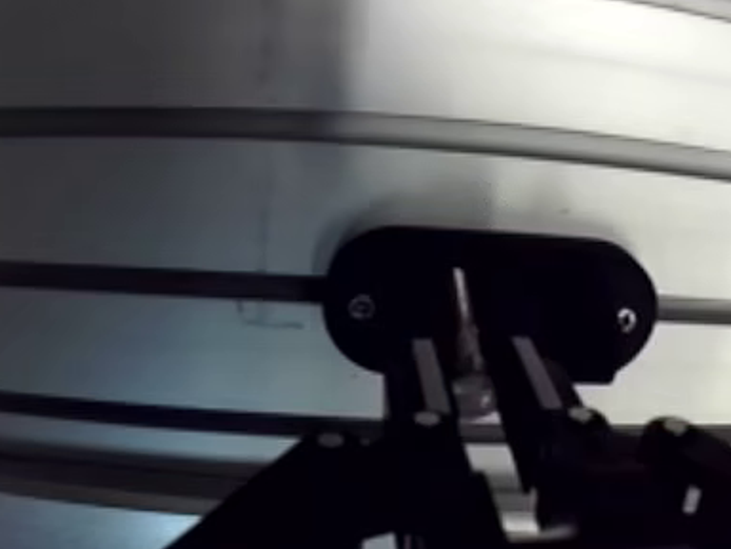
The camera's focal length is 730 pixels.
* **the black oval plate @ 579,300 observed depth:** 8.4 inches
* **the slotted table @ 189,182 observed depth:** 8.2 inches
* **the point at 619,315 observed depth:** 8.5 inches
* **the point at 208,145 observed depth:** 8.0 inches
